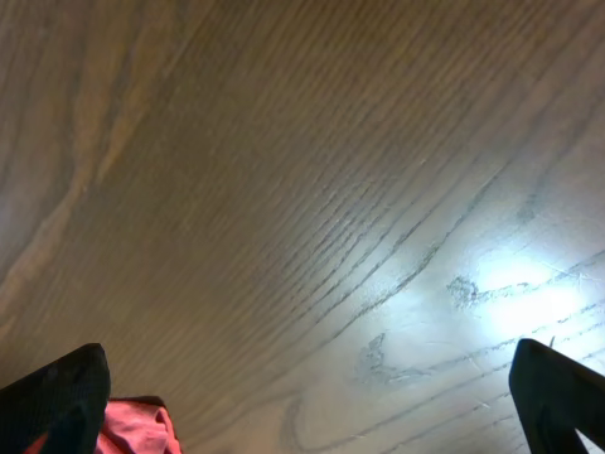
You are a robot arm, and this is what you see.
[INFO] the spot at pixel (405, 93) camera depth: 7.3 inches.
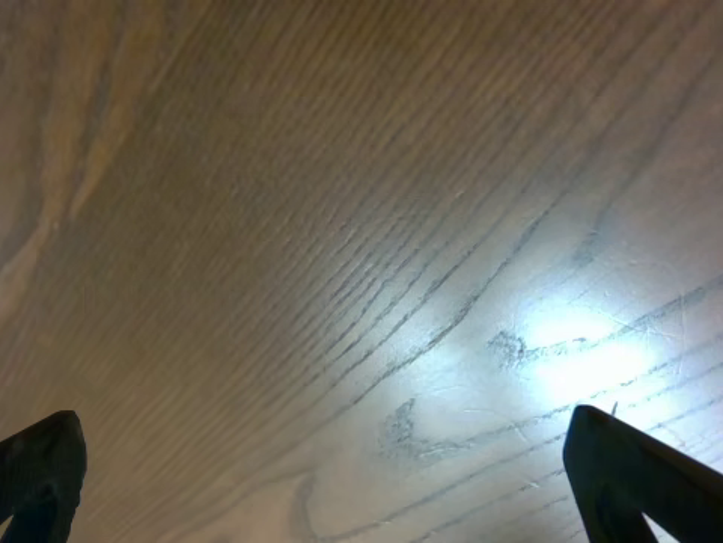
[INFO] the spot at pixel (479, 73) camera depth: 7.1 inches.
